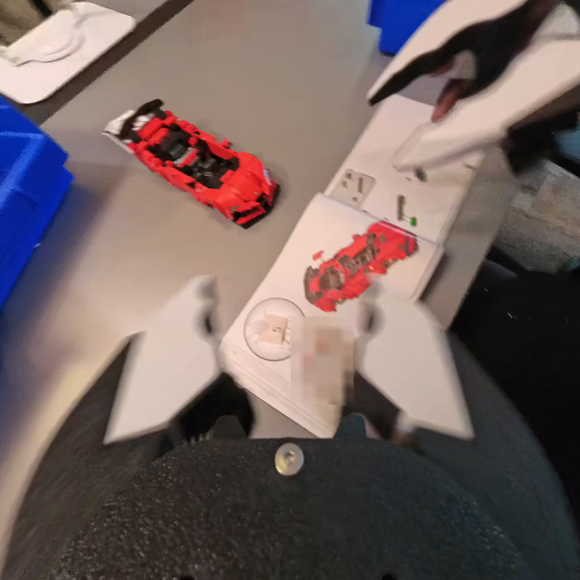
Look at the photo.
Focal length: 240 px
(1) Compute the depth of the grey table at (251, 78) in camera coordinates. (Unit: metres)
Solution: Approximately 0.334 metres
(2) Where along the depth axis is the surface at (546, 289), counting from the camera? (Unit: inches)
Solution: Approximately 8.4 inches
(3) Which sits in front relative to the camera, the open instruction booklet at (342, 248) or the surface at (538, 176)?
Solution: The open instruction booklet at (342, 248)
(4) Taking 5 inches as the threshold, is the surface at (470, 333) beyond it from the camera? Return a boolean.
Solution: True
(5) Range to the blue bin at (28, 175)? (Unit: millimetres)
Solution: Approximately 232 millimetres
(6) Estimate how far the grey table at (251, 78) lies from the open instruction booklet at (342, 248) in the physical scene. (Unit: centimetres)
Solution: Approximately 29.3 centimetres
